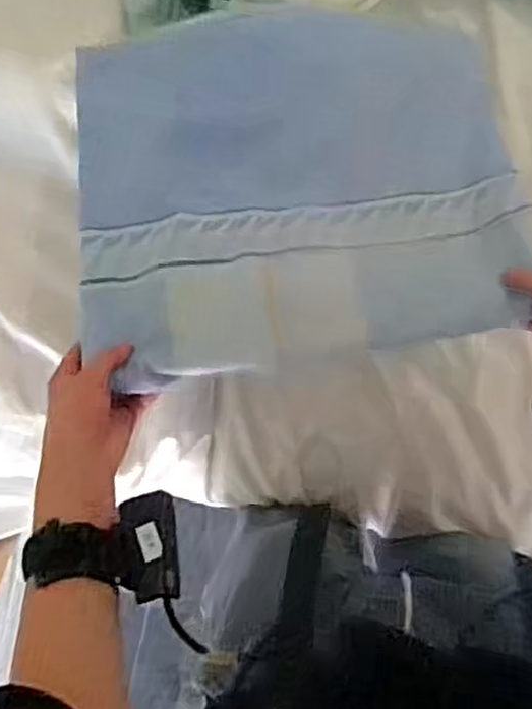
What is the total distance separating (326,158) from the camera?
0.594 metres

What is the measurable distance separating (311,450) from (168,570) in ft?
0.892

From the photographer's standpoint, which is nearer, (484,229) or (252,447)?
(484,229)

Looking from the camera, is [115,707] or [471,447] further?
[471,447]

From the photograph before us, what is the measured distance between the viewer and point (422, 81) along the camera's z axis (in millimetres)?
567

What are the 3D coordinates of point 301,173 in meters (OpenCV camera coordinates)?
(0.034, -0.167, 0.597)

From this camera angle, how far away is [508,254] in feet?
1.778

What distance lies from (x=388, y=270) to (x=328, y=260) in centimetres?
8.4

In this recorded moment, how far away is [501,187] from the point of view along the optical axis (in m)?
0.557

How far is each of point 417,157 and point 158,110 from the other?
0.232 m

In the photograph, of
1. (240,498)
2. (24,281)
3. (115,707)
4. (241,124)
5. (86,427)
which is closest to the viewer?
(115,707)

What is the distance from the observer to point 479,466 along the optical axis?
2.293 ft

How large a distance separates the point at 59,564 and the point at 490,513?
441mm

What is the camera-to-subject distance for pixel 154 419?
0.690 metres

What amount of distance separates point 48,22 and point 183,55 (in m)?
0.189

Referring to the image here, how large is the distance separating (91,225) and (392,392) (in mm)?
328

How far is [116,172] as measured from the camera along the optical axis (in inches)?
22.44

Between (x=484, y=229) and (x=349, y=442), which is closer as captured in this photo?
(x=484, y=229)

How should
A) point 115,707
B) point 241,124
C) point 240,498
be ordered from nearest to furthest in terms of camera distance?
point 115,707, point 241,124, point 240,498

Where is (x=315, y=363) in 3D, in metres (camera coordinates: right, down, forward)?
(0.054, 0.007, 0.691)

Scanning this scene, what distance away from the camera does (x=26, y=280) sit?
27.20 inches

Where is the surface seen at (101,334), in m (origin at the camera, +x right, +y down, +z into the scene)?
(-0.126, -0.019, 0.553)

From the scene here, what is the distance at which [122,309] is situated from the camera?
1.813 ft
